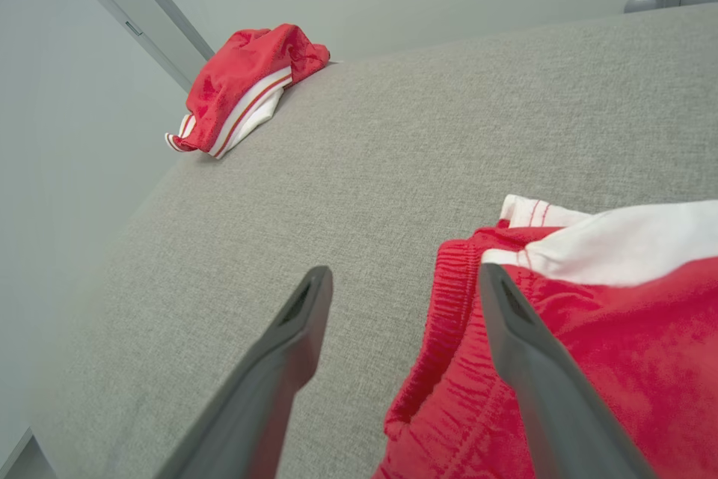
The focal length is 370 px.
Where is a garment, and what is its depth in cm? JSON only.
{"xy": [266, 59], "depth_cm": 40.8}
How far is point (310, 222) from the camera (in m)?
0.266
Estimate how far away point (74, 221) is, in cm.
80.8
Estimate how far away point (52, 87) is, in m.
0.739
